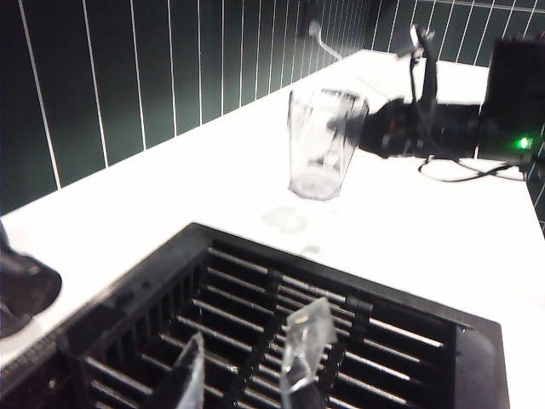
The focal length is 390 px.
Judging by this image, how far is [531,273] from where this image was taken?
1.712ft

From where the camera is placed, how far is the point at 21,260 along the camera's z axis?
0.302m

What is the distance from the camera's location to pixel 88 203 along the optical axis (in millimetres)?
500

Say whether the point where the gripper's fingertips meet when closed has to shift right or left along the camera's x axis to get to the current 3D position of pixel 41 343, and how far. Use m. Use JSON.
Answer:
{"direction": "left", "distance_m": 0.200}

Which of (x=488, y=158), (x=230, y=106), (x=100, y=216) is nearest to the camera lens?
(x=488, y=158)

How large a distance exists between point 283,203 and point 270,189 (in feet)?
0.153

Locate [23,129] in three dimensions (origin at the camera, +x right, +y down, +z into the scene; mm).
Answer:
(-269, -79, 408)

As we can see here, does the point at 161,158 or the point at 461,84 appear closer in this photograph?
the point at 161,158

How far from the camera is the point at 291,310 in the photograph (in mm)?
479

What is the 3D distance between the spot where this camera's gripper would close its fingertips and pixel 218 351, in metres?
0.381

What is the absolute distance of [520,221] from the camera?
639mm

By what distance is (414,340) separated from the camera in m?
0.426

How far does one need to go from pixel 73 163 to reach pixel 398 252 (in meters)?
0.436

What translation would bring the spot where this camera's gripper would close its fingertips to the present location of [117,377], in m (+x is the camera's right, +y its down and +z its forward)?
(-0.130, 0.109, 0.237)

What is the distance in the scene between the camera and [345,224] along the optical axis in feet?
1.893

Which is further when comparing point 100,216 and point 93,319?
point 100,216

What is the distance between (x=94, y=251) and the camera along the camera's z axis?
1.523 ft

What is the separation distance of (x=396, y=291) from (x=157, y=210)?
1.131ft

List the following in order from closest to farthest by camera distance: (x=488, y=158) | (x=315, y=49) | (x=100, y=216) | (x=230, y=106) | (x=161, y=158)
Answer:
(x=488, y=158) → (x=100, y=216) → (x=161, y=158) → (x=230, y=106) → (x=315, y=49)

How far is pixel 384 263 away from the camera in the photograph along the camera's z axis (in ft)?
1.662

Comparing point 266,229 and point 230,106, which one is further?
point 230,106

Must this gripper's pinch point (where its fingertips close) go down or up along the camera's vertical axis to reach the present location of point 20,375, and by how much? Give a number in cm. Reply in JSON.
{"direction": "down", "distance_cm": 10.0}

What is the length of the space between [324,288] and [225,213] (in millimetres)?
193

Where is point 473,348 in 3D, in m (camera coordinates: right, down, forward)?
(0.194, 0.143, 0.389)

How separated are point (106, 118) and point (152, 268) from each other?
0.214m

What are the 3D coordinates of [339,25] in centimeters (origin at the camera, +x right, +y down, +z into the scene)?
(20.9, -63.3, 136.4)

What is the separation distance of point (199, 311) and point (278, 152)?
0.405 m
